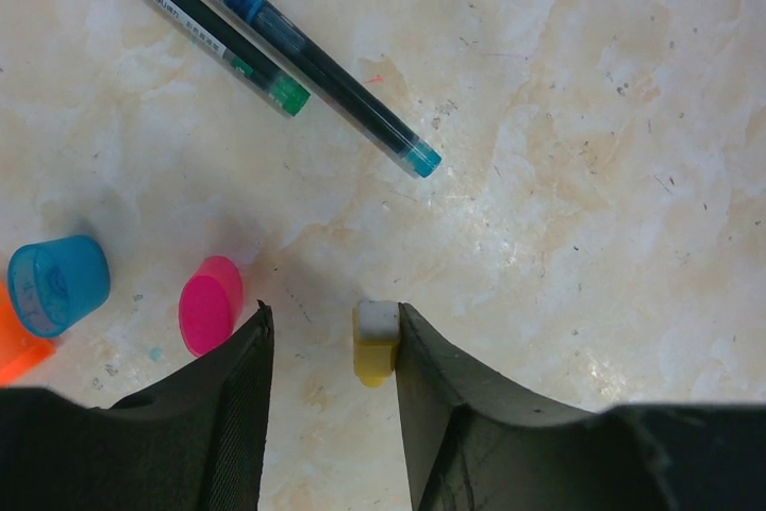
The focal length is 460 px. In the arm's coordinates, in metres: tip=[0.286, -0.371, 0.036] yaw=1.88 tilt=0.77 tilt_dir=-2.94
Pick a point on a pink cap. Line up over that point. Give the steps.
Pink cap: at (212, 292)
Spot straight below the gripper: (331, 303)
Error right in the image ≈ -0.037 m
Error up in the image ≈ 0.010 m
Image right, in the arm's axes = (cos(yaw), sin(yaw)) = (cos(1.88), sin(1.88)) = (-0.304, 0.953)
Image up, in the arm's axes = (-sin(yaw), cos(yaw)) = (-0.953, -0.304)
Move = error right × image right + error up × image up = -0.037 × (-0.304, 0.953) + 0.010 × (-0.953, -0.304) = (0.002, -0.038) m
Target = tip + move = (0.286, -0.371) + (0.002, -0.038) = (0.288, -0.409) m
Length of the move = √(0.002² + (-0.038)²) = 0.038 m
Lined up already (within 0.02 m)? 0.038 ≥ 0.02, so no
